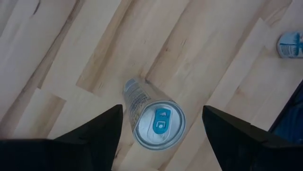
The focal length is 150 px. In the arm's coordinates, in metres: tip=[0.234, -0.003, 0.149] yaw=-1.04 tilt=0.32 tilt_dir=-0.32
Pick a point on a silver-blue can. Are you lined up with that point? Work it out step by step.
Silver-blue can: at (154, 119)
Where the gripper would land: (155, 103)
Error right in the picture ≈ -0.001 m
Error up in the picture ≈ -0.014 m
Picture right, in the arm's axes = (cos(yaw), sin(yaw)) = (cos(-1.04), sin(-1.04)) = (0.506, -0.862)
Picture up, in the arm's axes = (-sin(yaw), cos(yaw)) = (0.862, 0.506)
Move = error right · picture right + error up · picture up = -0.001 · (0.506, -0.862) + (-0.014) · (0.862, 0.506) = (-0.013, -0.006) m
New position = tip + move = (0.234, -0.003) + (-0.013, -0.006) = (0.221, -0.009) m
Length of the move = √((-0.013)² + (-0.006)²) = 0.014 m
Lined up (within 0.02 m)? 0.014 < 0.02, so yes
